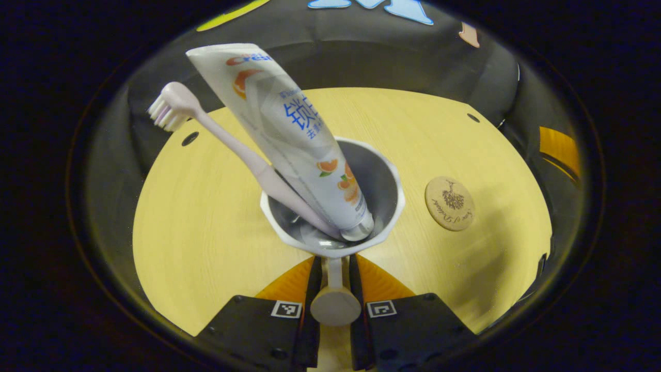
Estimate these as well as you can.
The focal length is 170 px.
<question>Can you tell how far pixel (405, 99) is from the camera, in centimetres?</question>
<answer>37.0</answer>
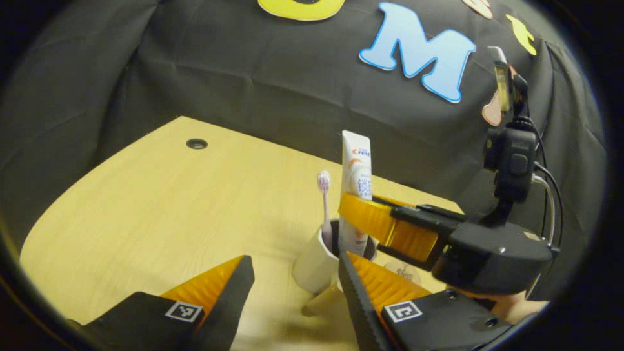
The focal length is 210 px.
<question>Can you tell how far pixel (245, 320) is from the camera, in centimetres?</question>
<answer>18.0</answer>
